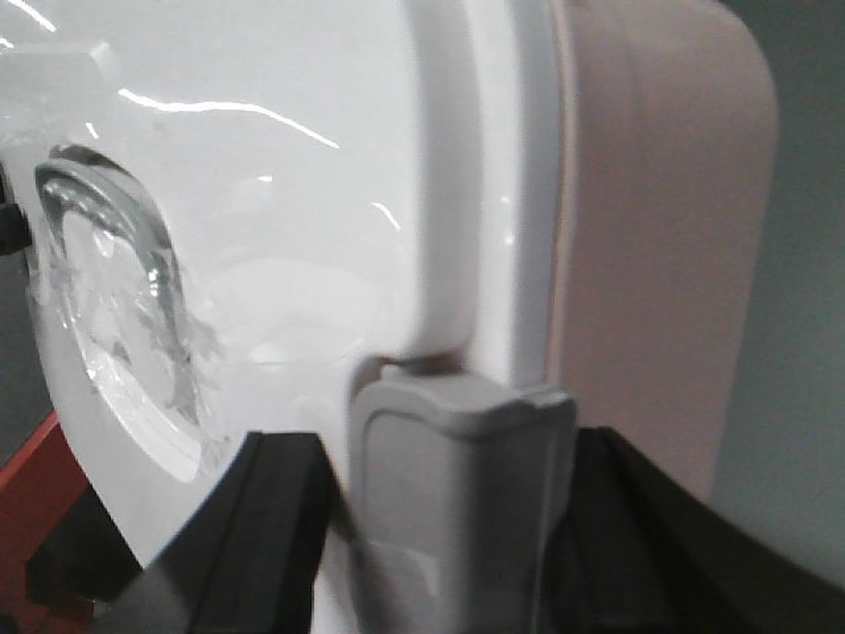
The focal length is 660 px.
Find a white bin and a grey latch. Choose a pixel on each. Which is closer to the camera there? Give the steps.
White bin: pixel (292, 173), depth ≈ 10.8 cm
Grey latch: pixel (462, 477), depth ≈ 8.3 cm
Depths: 8.3 < 10.8
Closer to the camera: grey latch
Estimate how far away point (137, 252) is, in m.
0.160
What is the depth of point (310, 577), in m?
0.091
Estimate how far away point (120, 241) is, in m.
0.166
